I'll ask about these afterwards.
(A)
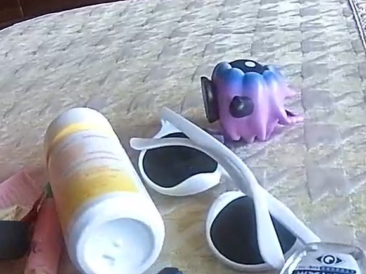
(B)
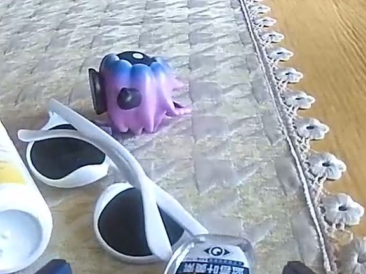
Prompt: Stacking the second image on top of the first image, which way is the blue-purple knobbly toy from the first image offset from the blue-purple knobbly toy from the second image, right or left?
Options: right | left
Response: right

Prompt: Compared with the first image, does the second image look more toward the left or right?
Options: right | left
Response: right

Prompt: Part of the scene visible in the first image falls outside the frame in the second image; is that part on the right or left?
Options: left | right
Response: left

